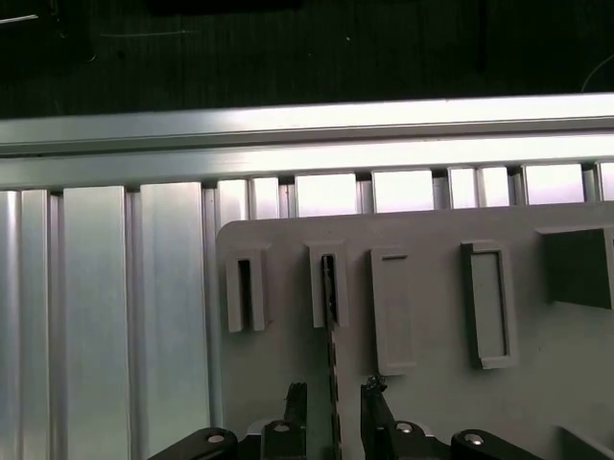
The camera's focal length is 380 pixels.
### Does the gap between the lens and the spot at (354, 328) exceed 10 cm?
Yes.

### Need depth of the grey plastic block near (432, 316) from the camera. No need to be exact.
19 cm.

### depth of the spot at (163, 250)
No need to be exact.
19 cm.

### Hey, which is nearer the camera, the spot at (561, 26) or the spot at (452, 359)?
The spot at (452, 359).

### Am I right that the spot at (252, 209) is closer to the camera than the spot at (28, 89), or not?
Yes.

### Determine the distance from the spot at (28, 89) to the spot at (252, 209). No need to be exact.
114 cm.

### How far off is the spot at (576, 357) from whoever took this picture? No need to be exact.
19 cm.

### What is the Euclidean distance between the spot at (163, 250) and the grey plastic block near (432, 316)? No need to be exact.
14 cm.

